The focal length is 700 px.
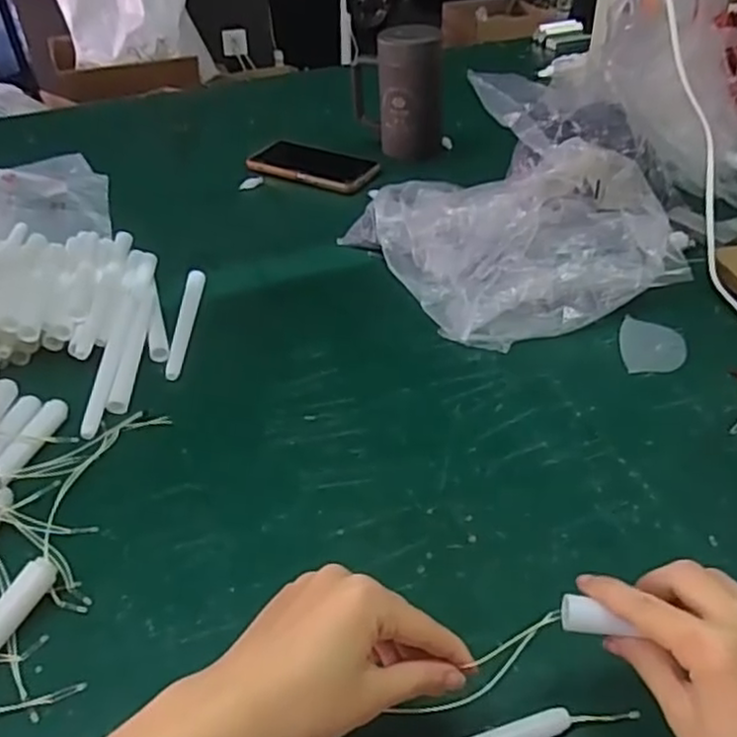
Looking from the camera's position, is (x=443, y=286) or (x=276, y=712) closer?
(x=276, y=712)

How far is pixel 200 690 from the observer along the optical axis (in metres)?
0.291

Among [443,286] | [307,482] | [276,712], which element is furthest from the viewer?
[443,286]

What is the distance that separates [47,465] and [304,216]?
1.441ft

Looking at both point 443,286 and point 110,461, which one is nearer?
point 110,461

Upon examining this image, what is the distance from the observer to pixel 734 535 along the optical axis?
0.473 m

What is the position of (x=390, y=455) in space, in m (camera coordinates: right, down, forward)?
(0.017, 0.067, 0.532)

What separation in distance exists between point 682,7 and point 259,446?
27.71 inches

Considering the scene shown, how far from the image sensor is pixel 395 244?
2.427 ft

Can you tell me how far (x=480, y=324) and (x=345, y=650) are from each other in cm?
38.5

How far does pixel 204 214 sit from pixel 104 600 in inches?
20.24

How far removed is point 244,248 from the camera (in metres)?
0.784

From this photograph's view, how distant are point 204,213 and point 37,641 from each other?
1.784 ft

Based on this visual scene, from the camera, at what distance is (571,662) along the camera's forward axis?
0.413 metres

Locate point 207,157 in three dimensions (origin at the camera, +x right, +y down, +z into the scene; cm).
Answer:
(-21.8, -28.6, 94.8)

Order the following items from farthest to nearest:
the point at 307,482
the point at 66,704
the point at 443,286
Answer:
1. the point at 443,286
2. the point at 307,482
3. the point at 66,704

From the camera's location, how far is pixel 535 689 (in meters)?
0.405

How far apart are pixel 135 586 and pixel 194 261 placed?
1.269ft

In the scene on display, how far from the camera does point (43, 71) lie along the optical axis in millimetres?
2453

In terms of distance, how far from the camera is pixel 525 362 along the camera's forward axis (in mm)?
617

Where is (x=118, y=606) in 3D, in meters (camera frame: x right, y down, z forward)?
(-0.160, 0.152, 0.446)

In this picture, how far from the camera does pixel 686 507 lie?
1.607 ft

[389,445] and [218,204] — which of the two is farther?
[218,204]
